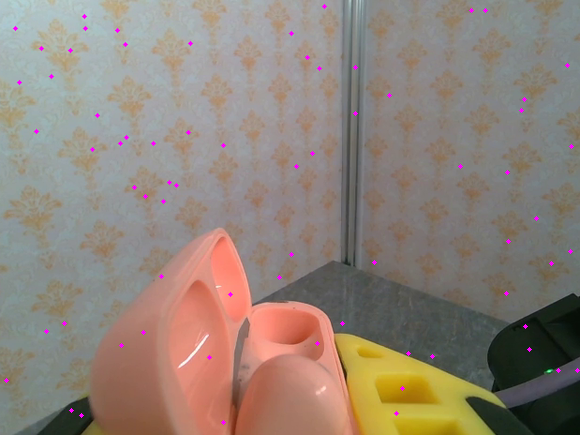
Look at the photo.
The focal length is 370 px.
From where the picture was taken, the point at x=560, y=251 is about 634 millimetres away.
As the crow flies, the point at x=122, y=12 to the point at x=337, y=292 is 610 millimetres.
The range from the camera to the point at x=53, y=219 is 454 millimetres.
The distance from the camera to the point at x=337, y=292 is 776 millimetres.
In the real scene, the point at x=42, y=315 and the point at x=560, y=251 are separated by 802 millimetres, point to point.
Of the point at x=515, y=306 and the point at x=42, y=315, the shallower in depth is the point at x=42, y=315.
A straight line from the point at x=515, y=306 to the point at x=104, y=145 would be 760 millimetres long.
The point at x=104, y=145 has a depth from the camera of 480 millimetres.
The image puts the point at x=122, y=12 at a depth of 463 millimetres.
